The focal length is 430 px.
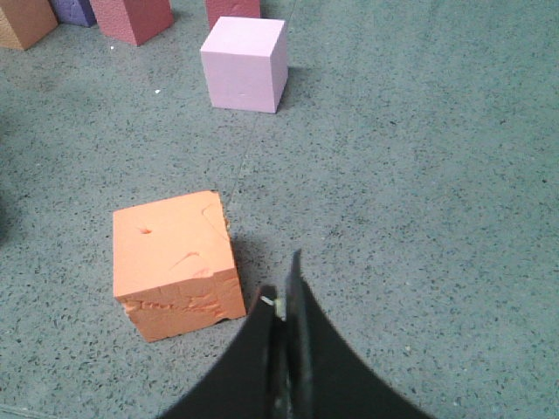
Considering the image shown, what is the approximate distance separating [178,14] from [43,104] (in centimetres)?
20.6

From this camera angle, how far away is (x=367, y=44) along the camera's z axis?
0.475 metres

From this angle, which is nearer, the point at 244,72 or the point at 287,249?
the point at 287,249

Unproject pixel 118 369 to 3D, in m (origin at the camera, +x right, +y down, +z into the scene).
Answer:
(-0.094, 0.101, 0.256)

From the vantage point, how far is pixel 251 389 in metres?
0.068

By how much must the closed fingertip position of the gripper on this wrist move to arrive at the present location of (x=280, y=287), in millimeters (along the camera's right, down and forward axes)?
(0, 27, 169)

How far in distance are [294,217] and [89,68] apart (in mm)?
304

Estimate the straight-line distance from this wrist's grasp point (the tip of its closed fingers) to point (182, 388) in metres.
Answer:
0.162

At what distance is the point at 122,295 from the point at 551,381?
0.238 meters

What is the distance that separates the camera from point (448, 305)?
0.892 feet

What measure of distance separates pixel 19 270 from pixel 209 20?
1.080 ft

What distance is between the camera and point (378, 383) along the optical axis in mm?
70

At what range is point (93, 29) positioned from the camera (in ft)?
1.722

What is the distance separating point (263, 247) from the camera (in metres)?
0.307

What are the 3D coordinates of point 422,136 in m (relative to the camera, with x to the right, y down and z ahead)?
(0.126, -0.054, 0.374)

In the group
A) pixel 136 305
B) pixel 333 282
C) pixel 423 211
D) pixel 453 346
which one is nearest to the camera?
pixel 136 305

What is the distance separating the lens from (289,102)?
1.362ft

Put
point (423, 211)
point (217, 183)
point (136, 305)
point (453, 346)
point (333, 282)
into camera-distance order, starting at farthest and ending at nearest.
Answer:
point (217, 183) > point (423, 211) > point (333, 282) > point (453, 346) > point (136, 305)

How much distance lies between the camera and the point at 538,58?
44.1 centimetres

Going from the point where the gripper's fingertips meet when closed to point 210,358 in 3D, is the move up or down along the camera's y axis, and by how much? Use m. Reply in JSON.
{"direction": "down", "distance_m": 0.063}

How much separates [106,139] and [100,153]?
0.058ft

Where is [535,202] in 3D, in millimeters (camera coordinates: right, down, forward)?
(192, 2, 322)

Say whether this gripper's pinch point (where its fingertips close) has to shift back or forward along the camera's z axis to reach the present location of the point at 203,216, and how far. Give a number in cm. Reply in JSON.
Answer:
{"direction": "forward", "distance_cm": 13.6}

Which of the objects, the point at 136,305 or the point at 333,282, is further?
the point at 333,282

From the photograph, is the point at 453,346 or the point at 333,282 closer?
the point at 453,346

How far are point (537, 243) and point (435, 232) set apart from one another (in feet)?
0.220

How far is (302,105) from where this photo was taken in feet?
1.349
